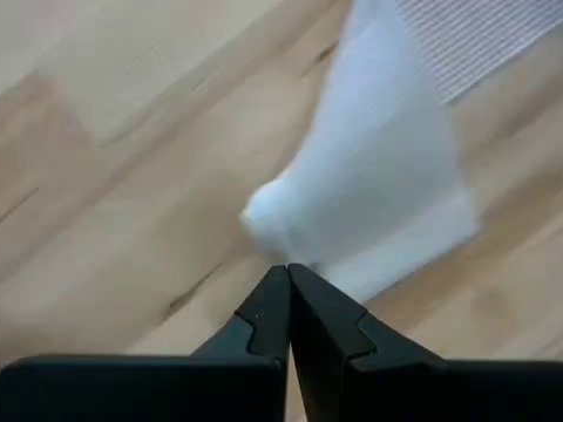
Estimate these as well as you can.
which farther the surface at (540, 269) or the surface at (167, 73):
surface at (540, 269)
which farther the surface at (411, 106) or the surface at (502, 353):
surface at (502, 353)
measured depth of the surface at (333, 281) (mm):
195
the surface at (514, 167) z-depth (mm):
209
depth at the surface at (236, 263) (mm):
185
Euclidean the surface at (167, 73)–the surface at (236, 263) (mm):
94
